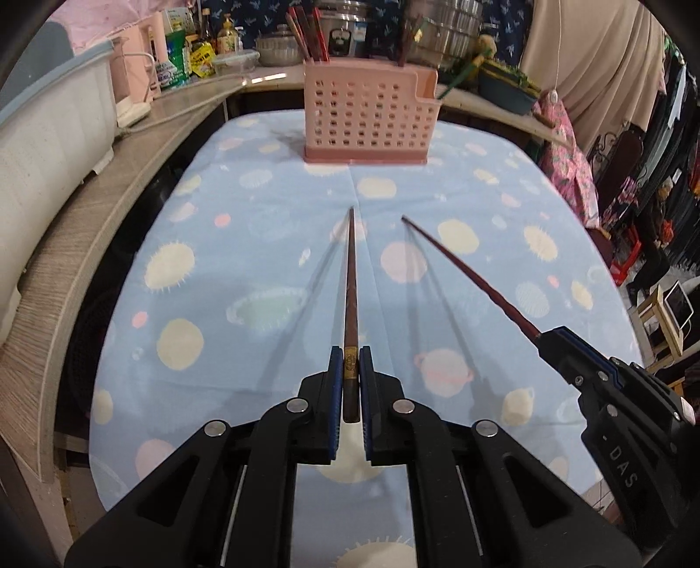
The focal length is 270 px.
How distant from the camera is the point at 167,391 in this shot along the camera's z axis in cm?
16.6

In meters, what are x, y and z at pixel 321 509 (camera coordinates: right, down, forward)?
(-0.020, 0.153, 0.134)

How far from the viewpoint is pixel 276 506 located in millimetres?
38

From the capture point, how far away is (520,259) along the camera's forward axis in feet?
0.906

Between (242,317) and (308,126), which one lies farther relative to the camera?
(308,126)

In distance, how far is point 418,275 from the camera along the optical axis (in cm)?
25.0

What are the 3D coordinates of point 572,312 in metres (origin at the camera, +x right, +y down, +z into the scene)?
(0.263, 0.035, 0.239)

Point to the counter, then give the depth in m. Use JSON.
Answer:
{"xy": [271, 245], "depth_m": 0.255}

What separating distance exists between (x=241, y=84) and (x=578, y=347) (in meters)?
0.674

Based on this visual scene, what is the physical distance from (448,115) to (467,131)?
246 mm

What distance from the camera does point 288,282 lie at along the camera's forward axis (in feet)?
0.765

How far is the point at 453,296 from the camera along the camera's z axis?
0.785ft

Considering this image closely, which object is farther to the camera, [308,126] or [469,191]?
[469,191]

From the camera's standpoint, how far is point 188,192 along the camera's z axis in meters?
0.295

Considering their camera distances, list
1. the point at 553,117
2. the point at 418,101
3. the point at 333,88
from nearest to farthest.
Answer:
the point at 333,88 → the point at 418,101 → the point at 553,117

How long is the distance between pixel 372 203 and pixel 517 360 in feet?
0.747

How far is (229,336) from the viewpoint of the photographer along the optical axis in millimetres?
200

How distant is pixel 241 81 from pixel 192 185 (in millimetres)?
346
